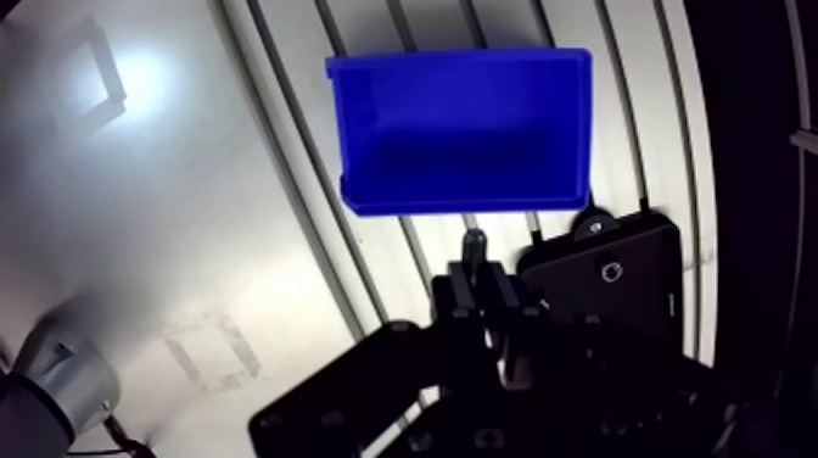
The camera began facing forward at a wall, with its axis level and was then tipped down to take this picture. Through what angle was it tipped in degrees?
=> 67
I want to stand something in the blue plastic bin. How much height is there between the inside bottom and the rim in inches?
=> 2.7
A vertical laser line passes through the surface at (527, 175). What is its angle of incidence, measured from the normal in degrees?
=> 81
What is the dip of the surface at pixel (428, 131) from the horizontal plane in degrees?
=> 4
